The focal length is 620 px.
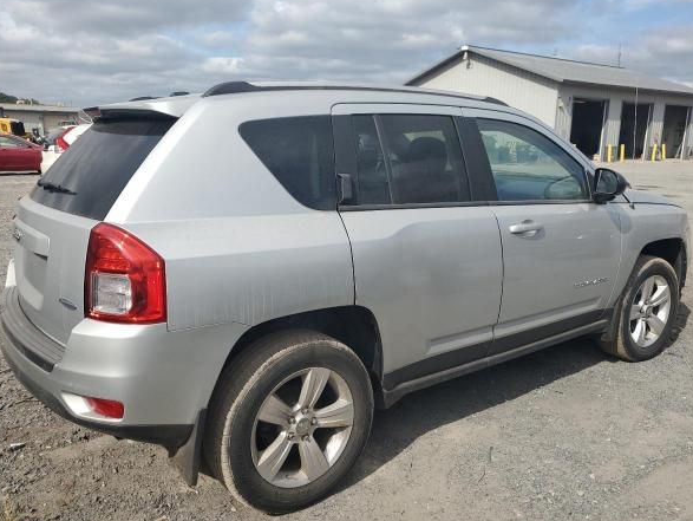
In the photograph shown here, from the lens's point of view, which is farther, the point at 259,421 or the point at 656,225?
the point at 656,225

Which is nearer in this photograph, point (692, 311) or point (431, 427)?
point (431, 427)

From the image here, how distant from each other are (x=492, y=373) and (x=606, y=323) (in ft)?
2.85

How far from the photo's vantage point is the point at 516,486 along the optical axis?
3015mm

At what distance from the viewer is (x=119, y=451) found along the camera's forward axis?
323cm

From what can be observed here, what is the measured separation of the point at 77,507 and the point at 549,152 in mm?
3325

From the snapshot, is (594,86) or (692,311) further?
(594,86)

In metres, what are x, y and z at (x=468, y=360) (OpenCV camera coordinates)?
(0.68, 0.56, 3.45)

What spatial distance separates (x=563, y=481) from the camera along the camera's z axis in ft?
10.0

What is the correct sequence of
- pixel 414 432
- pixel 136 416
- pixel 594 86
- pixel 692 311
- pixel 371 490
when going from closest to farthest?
pixel 136 416
pixel 371 490
pixel 414 432
pixel 692 311
pixel 594 86

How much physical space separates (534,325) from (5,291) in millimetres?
2981

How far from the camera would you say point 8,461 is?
3.10 meters

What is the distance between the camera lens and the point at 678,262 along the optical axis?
4.88 meters

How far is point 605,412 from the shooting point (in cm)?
380

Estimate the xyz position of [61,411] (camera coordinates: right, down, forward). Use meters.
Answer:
(-1.14, 0.61, 2.48)

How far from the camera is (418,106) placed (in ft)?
10.9

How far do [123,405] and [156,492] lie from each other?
2.57ft

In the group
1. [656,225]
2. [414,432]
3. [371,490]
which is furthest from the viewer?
[656,225]

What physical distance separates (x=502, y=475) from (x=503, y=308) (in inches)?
35.5

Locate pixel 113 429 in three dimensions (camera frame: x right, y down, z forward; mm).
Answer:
(-904, 656, 2401)

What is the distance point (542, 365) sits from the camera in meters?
4.54

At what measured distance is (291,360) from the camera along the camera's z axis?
2628 millimetres

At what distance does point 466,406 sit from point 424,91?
1.92 m
